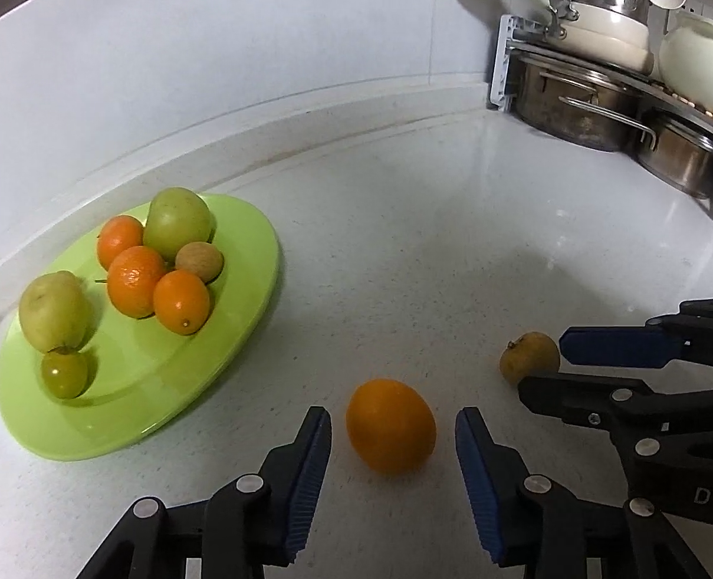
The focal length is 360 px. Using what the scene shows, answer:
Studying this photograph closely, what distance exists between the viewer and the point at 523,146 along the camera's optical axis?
0.391 metres

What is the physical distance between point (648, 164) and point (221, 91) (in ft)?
1.810

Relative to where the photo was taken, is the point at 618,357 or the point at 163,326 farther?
the point at 163,326

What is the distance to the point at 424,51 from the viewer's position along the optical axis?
0.401 metres

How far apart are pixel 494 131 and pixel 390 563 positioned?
484mm

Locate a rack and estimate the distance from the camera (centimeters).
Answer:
[503,71], 45.4 centimeters

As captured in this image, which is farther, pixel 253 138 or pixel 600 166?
pixel 600 166

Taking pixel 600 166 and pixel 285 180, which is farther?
pixel 600 166

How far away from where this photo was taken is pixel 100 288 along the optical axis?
21.8 cm

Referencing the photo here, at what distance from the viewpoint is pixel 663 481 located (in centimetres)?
5.3

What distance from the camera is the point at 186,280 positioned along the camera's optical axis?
0.568ft

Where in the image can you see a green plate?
[232, 329]

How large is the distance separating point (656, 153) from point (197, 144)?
0.571 m

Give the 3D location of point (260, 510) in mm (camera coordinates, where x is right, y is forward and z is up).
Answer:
(-23, 68, -49)

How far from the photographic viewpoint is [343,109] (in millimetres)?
371

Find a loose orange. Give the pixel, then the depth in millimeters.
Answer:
(390, 425), 117 millimeters

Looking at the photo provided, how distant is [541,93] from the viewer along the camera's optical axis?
1.339 ft

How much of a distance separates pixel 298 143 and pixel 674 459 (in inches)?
15.34

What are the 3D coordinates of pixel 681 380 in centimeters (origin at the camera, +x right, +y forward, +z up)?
(19.0, 14.4, -4.9)

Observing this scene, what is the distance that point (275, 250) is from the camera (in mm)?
205
